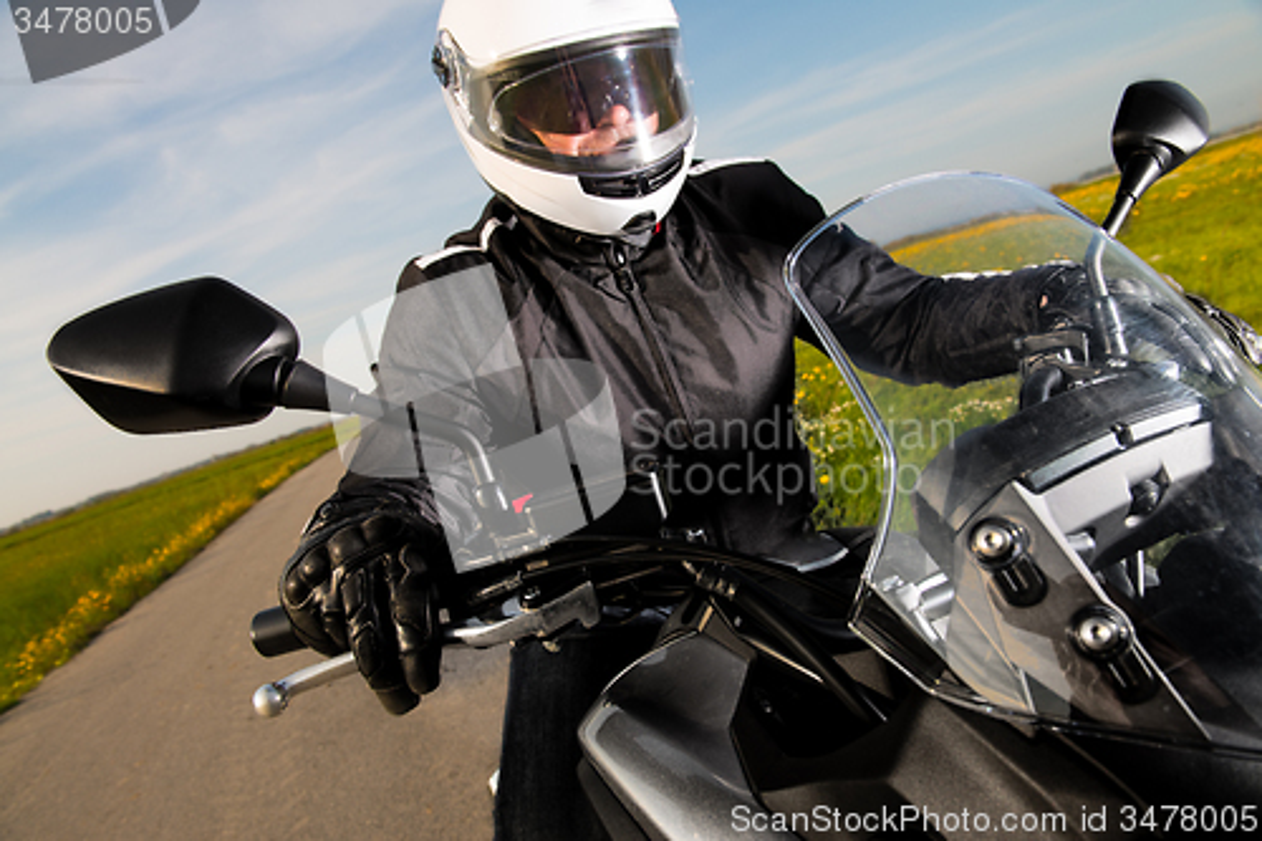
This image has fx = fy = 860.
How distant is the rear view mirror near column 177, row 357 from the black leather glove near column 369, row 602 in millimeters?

158 millimetres

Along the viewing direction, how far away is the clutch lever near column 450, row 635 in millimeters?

475 millimetres

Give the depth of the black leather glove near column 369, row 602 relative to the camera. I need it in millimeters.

463 millimetres

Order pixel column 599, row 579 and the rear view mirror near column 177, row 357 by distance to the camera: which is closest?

the rear view mirror near column 177, row 357

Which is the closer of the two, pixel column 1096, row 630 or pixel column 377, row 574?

pixel column 1096, row 630

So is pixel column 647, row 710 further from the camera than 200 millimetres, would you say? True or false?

true

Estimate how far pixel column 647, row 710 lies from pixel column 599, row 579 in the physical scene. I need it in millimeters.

76 millimetres

